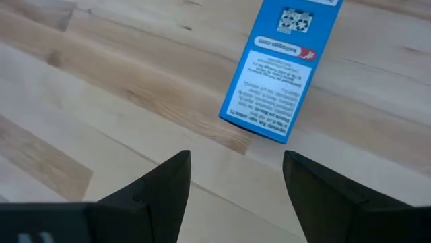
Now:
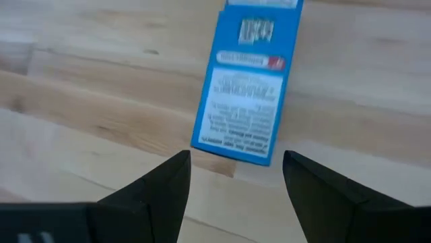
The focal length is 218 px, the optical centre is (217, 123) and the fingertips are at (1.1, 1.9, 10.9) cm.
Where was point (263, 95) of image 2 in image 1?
[291, 80]
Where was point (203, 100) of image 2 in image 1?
[236, 77]
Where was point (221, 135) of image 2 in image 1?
[247, 110]
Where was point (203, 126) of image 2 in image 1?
[233, 100]
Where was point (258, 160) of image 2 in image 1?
[277, 137]
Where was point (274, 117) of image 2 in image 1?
[297, 102]
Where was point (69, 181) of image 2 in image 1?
[93, 136]
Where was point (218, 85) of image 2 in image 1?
[252, 66]
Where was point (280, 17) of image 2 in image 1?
[319, 13]
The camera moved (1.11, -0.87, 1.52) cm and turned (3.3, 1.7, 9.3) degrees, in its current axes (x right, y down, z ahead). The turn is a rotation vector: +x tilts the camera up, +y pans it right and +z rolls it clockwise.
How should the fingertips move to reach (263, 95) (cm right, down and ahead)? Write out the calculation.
In image 1: (291, 80)
Lens distortion: small
With the camera's turn undone = (291, 80) rotated by (-3.3, -1.7, -9.3) degrees = (276, 83)
Parallax in x = 276 - 263 = 13 px
Pixels from centre = 276 - 217 = 59 px
Depth = (focal length · move right - pixels from centre · move ahead) / parallax = (218 · 1.11 - 59 · 1.52) / 13 = (241.98 - 89.68) / 13 = 152.3 / 13 = 11.7 cm
Right of the camera = (x - centre x) · depth / focal length = (263 - 217) · 11.7 / 218 = 2.5 cm
Down from the camera = (y - centre y) · depth / focal length = (95 - 123) · 11.7 / 218 = -1.5 cm
Offset = (right, down, depth) - fingertips = (2.5, -1.5, 11.7) - (1.1, 1.9, 10.9) = (1.4, -3.4, 0.8) cm
Between the fingers? no
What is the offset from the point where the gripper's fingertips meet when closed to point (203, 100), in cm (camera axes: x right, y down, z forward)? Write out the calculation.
In image 1: (236, 77)
Lens distortion: small
With the camera's turn undone = (236, 77) rotated by (-3.3, -1.7, -9.3) degrees = (223, 88)
Parallax in x = 223 - 203 = 20 px
Pixels from centre = 223 - 217 = 6 px
Depth = (focal length · move right - pixels from centre · move ahead) / parallax = (218 · 1.11 - 6 · 1.52) / 20 = (241.98 - 9.12) / 20 = 232.86 / 20 = 11.6 cm
Right of the camera = (x - centre x) · depth / focal length = (203 - 217) · 11.6 / 218 = -0.7 cm
Down from the camera = (y - centre y) · depth / focal length = (100 - 123) · 11.6 / 218 = -1.2 cm
Offset = (right, down, depth) - fingertips = (-0.7, -1.2, 11.6) - (1.1, 1.9, 10.9) = (-1.8, -3.1, 0.7) cm
Between the fingers? no
